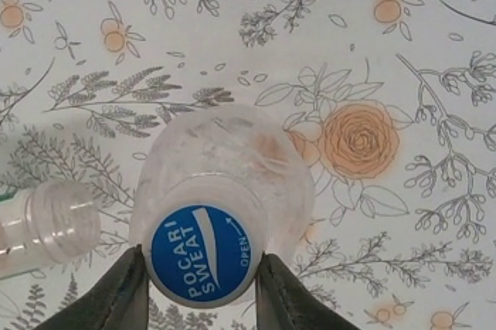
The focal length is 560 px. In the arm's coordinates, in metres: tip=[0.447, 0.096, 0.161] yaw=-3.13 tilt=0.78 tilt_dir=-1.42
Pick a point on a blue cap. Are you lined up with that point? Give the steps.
Blue cap: at (201, 252)
Where the gripper would land, going straight down: (204, 263)
Offset right in the image ≈ 0.002 m
Offset up in the image ≈ 0.006 m
Image right, in the arm's axes = (cos(yaw), sin(yaw)) = (cos(-3.13), sin(-3.13)) = (-1.000, -0.012)
Image up, in the arm's axes = (-sin(yaw), cos(yaw)) = (0.012, -1.000)
Move = offset right × image right + offset up × image up = 0.002 × (-1.000, -0.012) + 0.006 × (0.012, -1.000) = (-0.002, -0.006) m
Goal = tip + move = (0.447, 0.096) + (-0.002, -0.006) = (0.445, 0.090) m
Length of the move = √((-0.002)² + (-0.006)²) = 0.006 m
Lined up (within 0.02 m)? 0.006 < 0.02, so yes
